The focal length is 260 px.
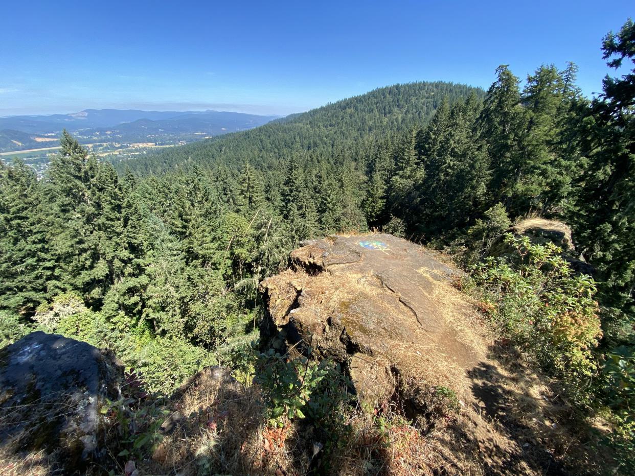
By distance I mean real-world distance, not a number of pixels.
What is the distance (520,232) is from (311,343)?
45.3 feet

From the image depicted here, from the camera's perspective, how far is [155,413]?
285 centimetres

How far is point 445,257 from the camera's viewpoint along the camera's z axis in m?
9.51

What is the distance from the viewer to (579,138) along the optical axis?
1051 cm

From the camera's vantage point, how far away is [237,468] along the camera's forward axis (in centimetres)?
254

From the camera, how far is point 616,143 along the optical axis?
9344mm

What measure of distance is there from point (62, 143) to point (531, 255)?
105 feet

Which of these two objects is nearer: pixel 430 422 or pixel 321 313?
pixel 430 422

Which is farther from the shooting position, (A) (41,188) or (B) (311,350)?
(A) (41,188)

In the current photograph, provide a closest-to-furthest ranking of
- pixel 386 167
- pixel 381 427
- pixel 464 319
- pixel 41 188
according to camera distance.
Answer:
pixel 381 427 → pixel 464 319 → pixel 41 188 → pixel 386 167

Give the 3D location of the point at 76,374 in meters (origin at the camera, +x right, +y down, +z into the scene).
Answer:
(-2.49, 1.42, 2.66)

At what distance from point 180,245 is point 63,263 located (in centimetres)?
799

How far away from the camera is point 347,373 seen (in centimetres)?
476

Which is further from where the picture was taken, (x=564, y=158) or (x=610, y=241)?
(x=564, y=158)

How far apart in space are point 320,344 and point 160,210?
43429mm

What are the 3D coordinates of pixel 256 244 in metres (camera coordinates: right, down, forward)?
(-5.10, 0.58, 21.64)

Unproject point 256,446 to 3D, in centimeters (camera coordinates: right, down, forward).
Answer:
(-66, 229, 282)

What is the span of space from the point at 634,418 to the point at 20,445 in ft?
17.7

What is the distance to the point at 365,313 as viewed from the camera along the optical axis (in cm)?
588

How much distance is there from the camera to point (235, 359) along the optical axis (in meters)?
4.16

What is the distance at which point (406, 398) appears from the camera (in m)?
4.17

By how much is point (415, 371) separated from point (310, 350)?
237cm

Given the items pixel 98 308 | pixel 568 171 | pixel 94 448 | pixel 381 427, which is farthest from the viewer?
pixel 98 308
